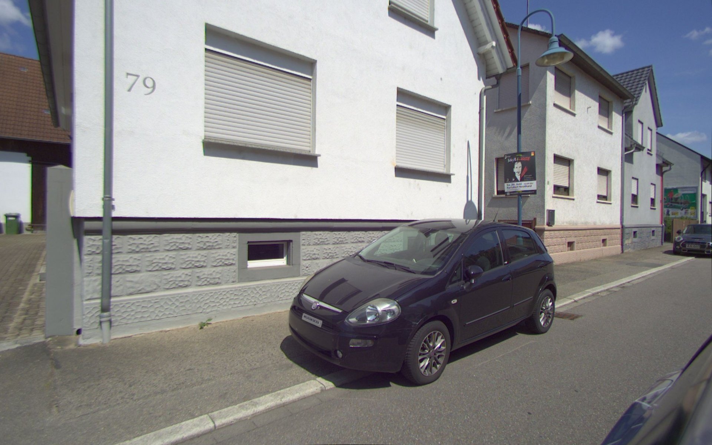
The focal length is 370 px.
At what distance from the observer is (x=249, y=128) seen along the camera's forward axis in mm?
5335

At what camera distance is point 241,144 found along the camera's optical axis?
502 cm

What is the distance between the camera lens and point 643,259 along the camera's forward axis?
14064 mm

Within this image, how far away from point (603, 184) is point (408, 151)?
12.2m

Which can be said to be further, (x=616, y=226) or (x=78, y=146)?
(x=616, y=226)

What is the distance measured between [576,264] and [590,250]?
8.79 feet

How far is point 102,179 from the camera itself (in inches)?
163

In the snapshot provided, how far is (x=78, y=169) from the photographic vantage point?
401cm

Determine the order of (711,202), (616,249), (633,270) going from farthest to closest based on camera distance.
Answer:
(711,202) → (616,249) → (633,270)

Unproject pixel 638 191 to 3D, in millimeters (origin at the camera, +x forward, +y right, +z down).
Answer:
(18423, 14371, -1264)

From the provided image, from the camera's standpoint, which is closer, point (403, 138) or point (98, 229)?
point (98, 229)

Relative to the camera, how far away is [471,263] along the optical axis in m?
4.72

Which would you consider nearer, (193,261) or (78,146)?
(78,146)

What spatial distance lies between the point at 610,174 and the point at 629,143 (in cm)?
220

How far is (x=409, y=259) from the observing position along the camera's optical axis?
5.50 m

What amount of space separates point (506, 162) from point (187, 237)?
6.11m

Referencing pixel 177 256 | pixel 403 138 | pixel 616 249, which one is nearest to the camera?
pixel 177 256

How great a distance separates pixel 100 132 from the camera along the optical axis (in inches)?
162

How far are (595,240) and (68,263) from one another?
52.9 ft

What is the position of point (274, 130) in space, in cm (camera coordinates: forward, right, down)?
(560, -116, -129)

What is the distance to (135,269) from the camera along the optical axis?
439 cm

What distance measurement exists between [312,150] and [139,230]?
2.77m

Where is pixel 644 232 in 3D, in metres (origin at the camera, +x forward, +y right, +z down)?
(18.88, 15.05, 0.70)
